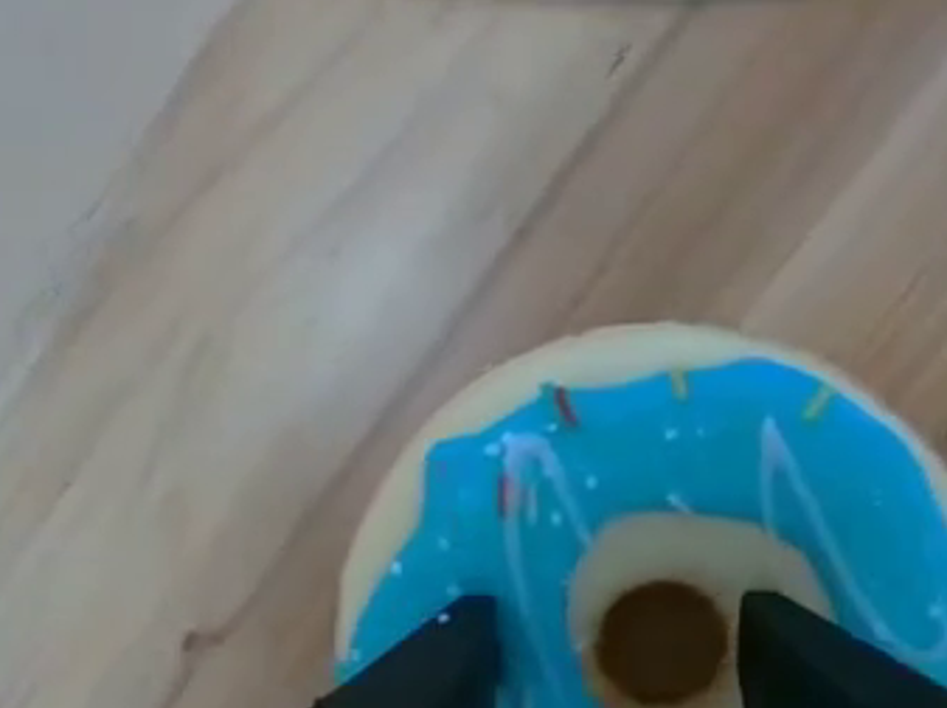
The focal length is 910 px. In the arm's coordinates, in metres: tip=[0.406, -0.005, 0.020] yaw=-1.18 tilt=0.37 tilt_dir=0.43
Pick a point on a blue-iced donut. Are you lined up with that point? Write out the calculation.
Blue-iced donut: at (684, 507)
Going straight down, the gripper lands at: (627, 640)
Error right in the picture ≈ 0.006 m
Error up in the picture ≈ 0.016 m
Picture right, in the arm's axes = (cos(yaw), sin(yaw)) = (cos(-1.18), sin(-1.18)) = (0.381, -0.925)
Picture up, in the arm's axes = (-sin(yaw), cos(yaw)) = (0.925, 0.381)
Move = error right × picture right + error up × picture up = 0.006 × (0.381, -0.925) + 0.016 × (0.925, 0.381) = (0.017, 0.001) m
New position = tip + move = (0.406, -0.005) + (0.017, 0.001) = (0.423, -0.004) m
Length of the move = √(0.017² + 0.001²) = 0.017 m
Lined up (within 0.02 m)? 0.017 < 0.02, so yes
